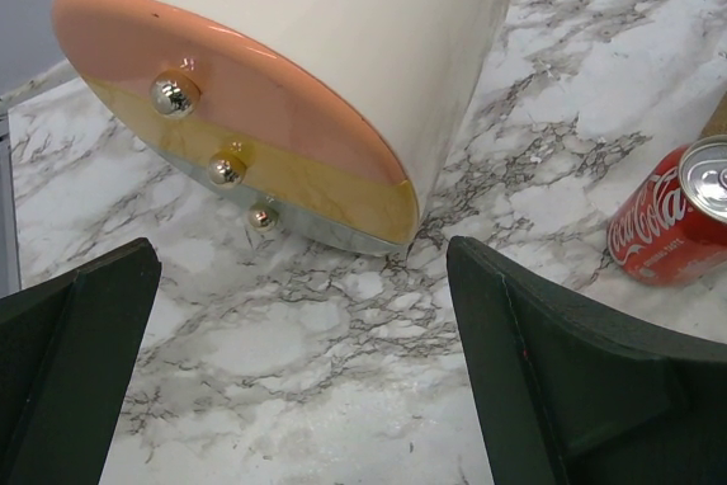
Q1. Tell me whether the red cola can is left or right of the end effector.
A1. right

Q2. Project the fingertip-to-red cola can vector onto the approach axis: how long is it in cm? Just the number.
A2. 7.8

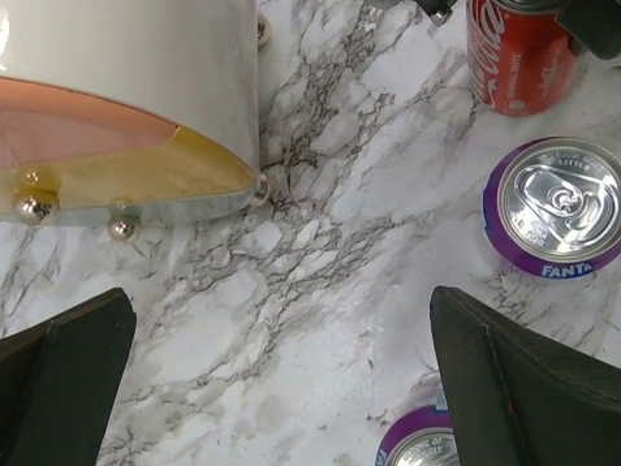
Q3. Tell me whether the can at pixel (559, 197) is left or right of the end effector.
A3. right

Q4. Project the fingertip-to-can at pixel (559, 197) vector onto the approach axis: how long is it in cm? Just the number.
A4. 6.9

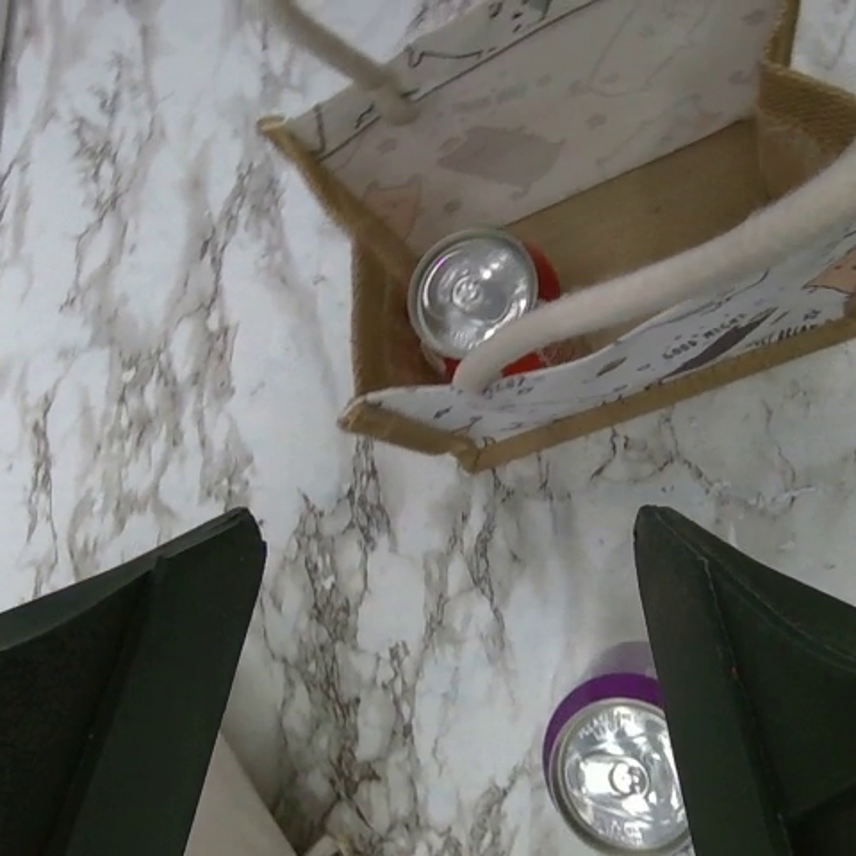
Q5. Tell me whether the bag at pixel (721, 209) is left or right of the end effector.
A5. right

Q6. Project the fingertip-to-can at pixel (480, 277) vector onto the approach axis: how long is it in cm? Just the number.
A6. 14.6

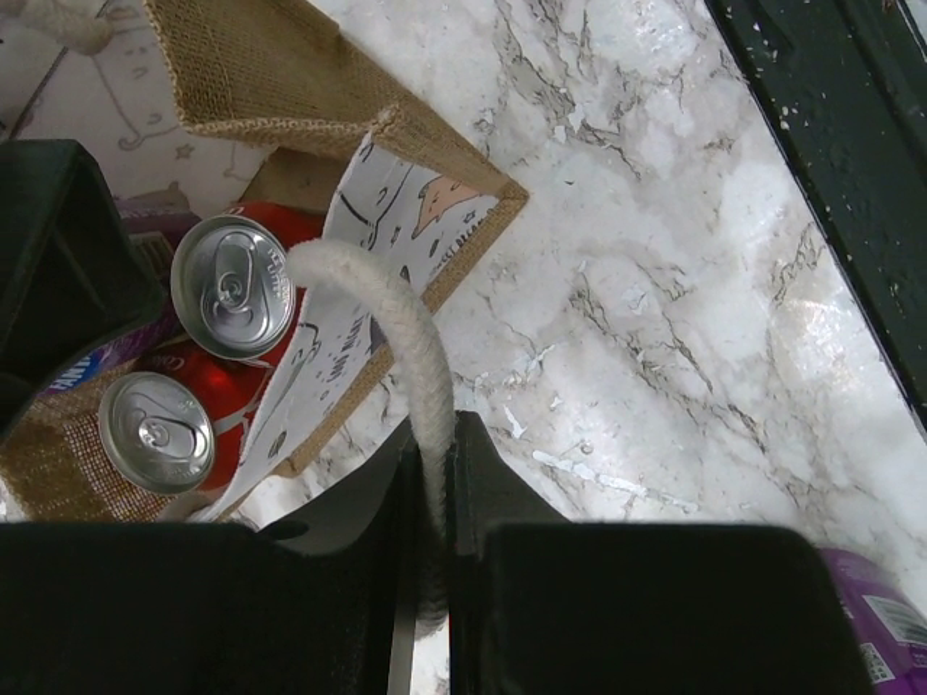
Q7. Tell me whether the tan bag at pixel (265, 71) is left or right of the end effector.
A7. left

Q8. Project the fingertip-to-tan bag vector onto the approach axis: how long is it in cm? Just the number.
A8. 12.3

